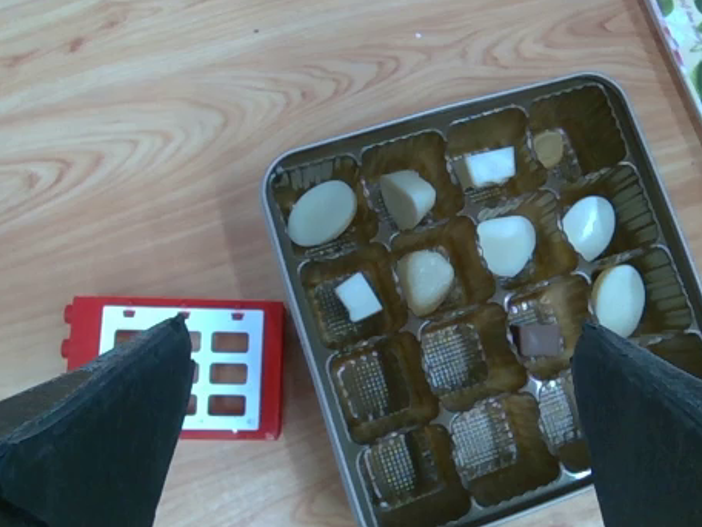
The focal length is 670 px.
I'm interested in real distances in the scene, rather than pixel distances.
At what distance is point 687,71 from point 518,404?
221 millimetres

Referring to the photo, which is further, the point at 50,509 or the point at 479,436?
the point at 479,436

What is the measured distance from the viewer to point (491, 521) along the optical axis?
28.1cm

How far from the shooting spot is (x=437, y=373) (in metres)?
0.327

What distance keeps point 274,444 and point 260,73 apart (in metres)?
0.197

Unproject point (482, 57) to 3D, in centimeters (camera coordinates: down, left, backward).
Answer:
(-11.7, -7.5, -37.5)

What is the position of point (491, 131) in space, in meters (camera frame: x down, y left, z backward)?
(-0.065, -0.070, -0.327)

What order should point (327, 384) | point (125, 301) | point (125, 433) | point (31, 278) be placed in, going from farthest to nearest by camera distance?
1. point (31, 278)
2. point (125, 301)
3. point (327, 384)
4. point (125, 433)

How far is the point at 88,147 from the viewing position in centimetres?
35.6

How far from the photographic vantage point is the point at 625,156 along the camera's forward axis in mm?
317

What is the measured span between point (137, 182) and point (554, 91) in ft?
0.714

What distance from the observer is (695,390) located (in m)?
0.101

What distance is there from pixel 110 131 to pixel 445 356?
0.211 meters

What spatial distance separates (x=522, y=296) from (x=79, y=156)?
0.241 m

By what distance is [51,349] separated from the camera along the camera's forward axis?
0.339 meters

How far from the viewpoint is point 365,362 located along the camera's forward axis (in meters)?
0.322

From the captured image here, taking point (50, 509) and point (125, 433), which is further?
point (125, 433)

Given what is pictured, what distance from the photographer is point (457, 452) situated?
0.325 metres

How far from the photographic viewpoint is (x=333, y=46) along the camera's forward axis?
14.64 inches

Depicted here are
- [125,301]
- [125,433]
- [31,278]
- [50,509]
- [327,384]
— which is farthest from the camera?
[31,278]

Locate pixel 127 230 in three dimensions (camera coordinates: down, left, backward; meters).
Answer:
(-0.017, 0.115, -0.350)

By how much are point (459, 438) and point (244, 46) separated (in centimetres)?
23.8

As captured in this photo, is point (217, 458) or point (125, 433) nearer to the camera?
point (125, 433)
